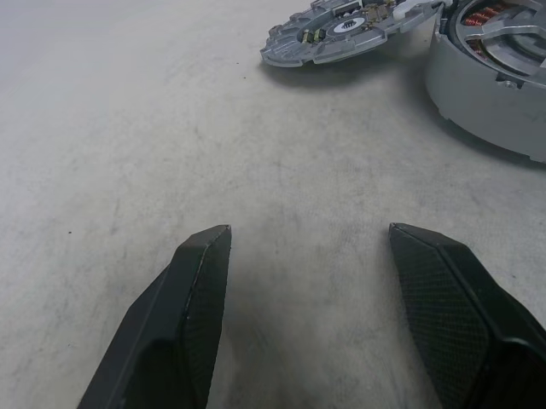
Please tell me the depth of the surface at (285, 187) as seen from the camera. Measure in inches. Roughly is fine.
The camera is 5 in from the surface at (285, 187).

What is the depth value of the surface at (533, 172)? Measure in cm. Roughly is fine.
About 11 cm from the camera.

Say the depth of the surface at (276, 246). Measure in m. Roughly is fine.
Maybe 0.11 m.

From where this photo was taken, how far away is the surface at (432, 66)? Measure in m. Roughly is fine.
That's 0.13 m.

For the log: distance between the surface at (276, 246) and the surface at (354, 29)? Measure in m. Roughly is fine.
Around 0.11 m.

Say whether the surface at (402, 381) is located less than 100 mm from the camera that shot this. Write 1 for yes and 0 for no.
1

